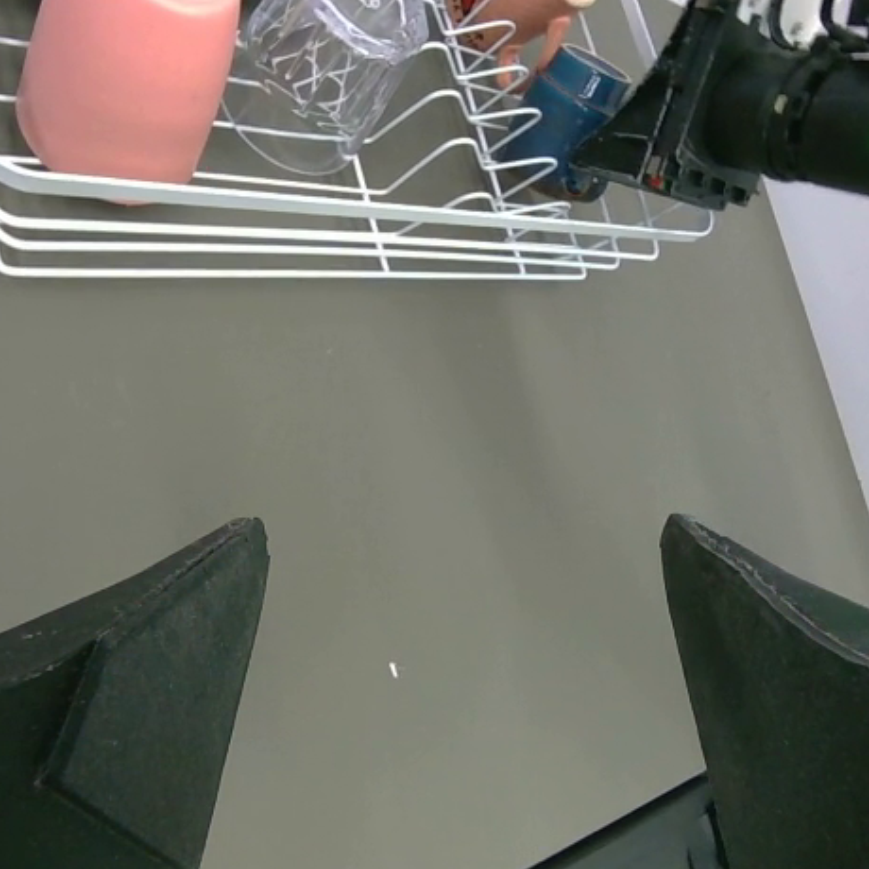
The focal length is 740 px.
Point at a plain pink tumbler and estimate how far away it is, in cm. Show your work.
Position in the image: (127, 65)
Edges: (24, 66), (223, 86)
Size in the image = sqrt((223 - 24)**2 + (86 - 66)**2) = 200 px
Actual size ~ 7.5 cm
Depth = focal length * actual size / size in the image = 740 * 7.5 / 200 = 27.8 cm
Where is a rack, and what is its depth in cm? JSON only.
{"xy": [416, 210], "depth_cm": 41.2}
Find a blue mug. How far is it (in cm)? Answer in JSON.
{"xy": [580, 89], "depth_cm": 44.0}
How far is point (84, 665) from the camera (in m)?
0.079
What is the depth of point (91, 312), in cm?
33.1
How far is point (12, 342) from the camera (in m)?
0.309
